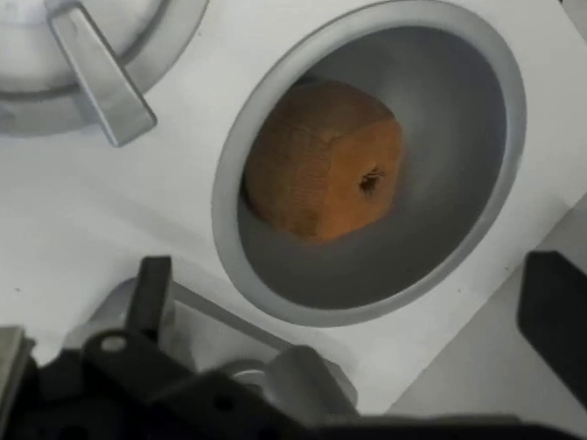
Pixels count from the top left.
[request] How far does the orange toy lie from the point of view of this shot?
A. 11.8 inches
B. 5.4 inches
C. 2.5 inches
D. 1.1 inches
[reply] A. 11.8 inches
[request] Ignore everything else; how wide is the sink bowl?
A. 6.9 inches
B. 10.8 inches
C. 4.4 inches
[reply] A. 6.9 inches
